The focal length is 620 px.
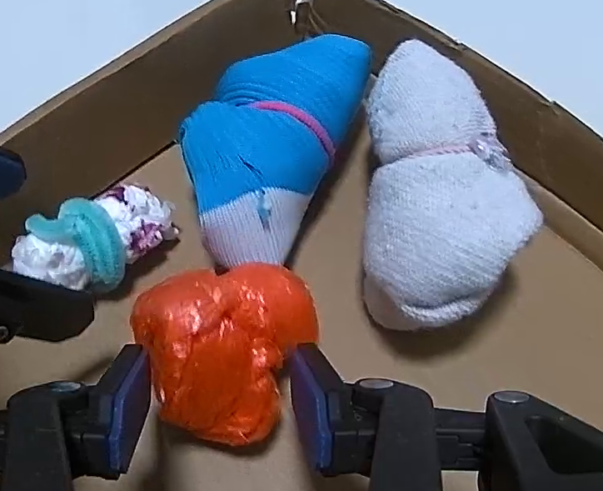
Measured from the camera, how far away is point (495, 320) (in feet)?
0.601

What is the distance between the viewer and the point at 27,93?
261 mm

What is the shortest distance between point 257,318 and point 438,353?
6.1 cm

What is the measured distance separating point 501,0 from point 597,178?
141mm

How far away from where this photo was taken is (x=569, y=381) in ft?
0.557

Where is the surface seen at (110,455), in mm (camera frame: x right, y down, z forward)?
(-29, 34, 91)

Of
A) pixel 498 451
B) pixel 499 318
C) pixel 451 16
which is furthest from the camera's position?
pixel 451 16

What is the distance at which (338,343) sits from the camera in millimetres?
184

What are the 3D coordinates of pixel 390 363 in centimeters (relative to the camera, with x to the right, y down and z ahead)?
(2.6, 3.5, 17.9)

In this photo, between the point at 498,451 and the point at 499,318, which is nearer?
the point at 498,451

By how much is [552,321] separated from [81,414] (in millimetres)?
143

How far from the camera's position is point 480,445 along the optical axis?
92 millimetres

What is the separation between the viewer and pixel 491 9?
27.4 centimetres

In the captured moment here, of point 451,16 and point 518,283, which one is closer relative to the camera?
point 518,283

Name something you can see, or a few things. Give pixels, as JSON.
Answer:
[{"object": "blue sock roll", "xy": [267, 148]}, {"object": "teal band", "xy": [92, 244]}, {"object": "white sock roll", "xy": [441, 197]}]

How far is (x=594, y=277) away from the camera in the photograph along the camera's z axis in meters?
0.187

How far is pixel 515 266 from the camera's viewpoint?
0.634 feet
